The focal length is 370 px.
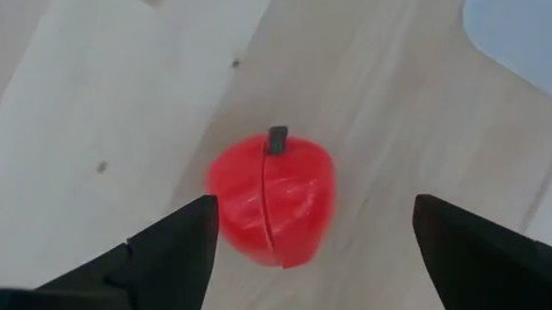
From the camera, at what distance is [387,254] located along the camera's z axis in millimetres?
205

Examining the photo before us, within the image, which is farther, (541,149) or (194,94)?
(541,149)

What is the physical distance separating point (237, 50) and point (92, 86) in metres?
0.072

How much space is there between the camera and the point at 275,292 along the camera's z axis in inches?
7.85

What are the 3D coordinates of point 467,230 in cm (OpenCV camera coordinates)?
(4.2, 1.7, 8.0)

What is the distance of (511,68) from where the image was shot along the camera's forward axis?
0.669 ft

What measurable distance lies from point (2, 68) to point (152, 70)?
0.224ft

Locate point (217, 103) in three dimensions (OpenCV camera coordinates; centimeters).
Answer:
(-3.0, -2.6, 18.8)

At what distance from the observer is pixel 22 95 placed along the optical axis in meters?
0.177

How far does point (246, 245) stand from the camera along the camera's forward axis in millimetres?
150

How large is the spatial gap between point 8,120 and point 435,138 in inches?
8.54

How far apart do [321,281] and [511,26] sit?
0.178m

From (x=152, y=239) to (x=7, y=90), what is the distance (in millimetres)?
150

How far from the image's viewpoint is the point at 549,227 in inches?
8.46

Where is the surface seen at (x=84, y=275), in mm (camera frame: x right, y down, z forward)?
(-32, 20, 63)

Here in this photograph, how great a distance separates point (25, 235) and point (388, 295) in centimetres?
19.1

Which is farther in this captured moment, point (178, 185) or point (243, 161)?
point (178, 185)

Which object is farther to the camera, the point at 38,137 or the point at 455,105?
the point at 455,105

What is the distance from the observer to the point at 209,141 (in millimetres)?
189

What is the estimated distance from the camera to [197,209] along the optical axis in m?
0.095

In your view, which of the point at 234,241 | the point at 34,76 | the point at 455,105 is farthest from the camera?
the point at 455,105

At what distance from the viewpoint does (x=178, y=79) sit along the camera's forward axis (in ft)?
0.606

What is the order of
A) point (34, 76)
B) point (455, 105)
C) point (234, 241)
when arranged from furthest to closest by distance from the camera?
1. point (455, 105)
2. point (34, 76)
3. point (234, 241)
